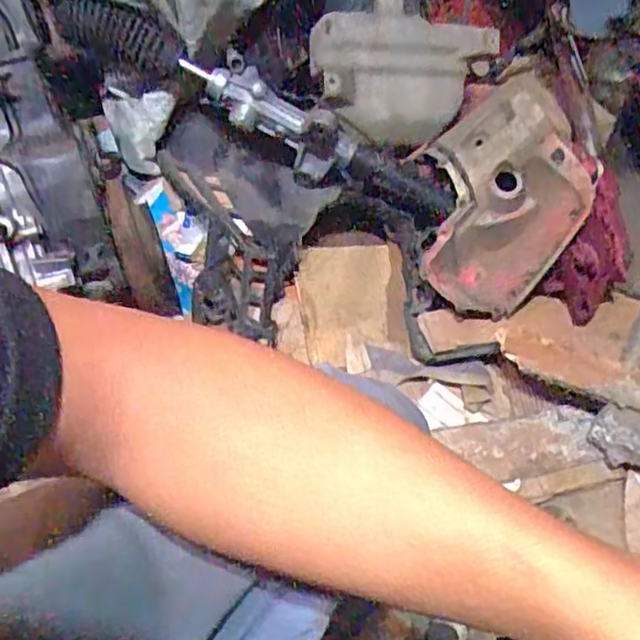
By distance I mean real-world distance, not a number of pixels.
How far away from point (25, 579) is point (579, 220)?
2.672ft

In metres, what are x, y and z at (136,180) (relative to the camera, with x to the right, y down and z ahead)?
(-0.271, -0.206, 0.976)

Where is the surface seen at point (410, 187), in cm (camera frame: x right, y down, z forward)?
(14.0, -20.5, 99.6)

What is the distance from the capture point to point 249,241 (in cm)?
94.0

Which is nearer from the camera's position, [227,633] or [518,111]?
[227,633]

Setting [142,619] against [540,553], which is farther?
[142,619]

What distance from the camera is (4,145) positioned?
2.186 ft

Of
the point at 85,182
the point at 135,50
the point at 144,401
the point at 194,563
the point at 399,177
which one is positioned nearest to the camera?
the point at 144,401

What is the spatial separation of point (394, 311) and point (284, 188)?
244 millimetres

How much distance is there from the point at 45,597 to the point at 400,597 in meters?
0.19

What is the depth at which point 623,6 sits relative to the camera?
1038mm

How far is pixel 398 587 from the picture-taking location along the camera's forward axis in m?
0.24

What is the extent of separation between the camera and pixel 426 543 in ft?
0.77

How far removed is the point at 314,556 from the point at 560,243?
0.78 meters

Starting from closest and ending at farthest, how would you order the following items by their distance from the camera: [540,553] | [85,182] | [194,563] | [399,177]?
[540,553] < [194,563] < [85,182] < [399,177]

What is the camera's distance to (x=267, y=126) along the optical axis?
0.90 metres

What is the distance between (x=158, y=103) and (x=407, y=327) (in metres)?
0.48

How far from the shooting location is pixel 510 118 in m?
0.90

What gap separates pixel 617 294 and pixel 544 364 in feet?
0.76

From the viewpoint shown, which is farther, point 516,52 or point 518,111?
point 516,52

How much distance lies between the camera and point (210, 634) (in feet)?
1.05

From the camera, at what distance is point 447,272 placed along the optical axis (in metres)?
0.95

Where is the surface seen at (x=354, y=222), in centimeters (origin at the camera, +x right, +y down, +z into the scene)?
(5.4, -15.1, 99.9)
